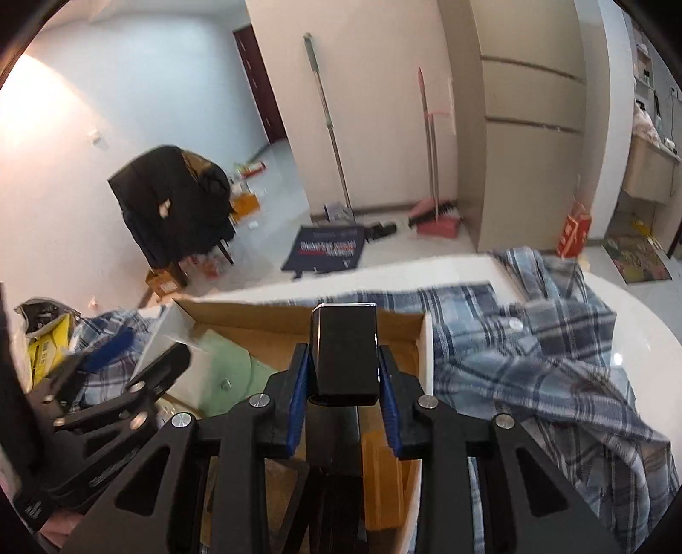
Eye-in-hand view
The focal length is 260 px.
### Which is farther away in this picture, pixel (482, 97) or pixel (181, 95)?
Pixel (181, 95).

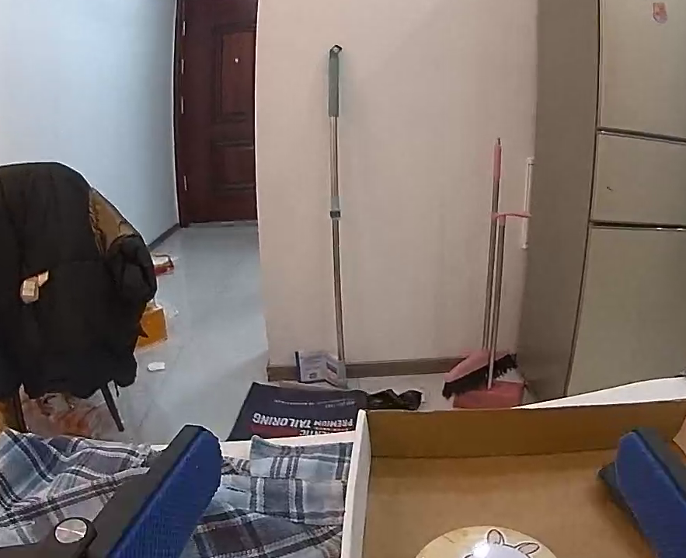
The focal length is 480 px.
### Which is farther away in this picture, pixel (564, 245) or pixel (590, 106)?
Pixel (564, 245).

